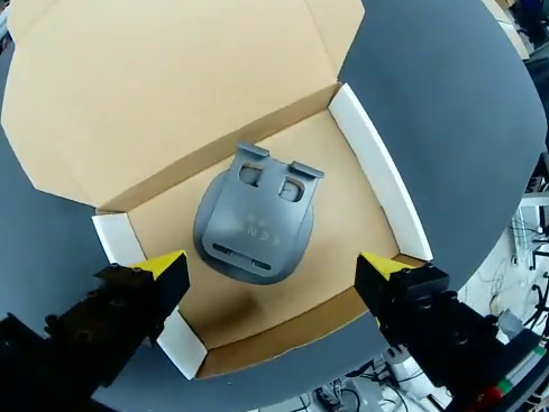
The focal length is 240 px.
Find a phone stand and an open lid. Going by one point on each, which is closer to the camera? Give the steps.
Phone stand: pixel (256, 223), depth: about 14.4 cm
Open lid: pixel (170, 55), depth: about 11.0 cm
Depths: 11.0 < 14.4
Closer: open lid
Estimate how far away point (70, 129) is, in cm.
10.5
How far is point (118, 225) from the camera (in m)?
0.150
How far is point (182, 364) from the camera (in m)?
0.119
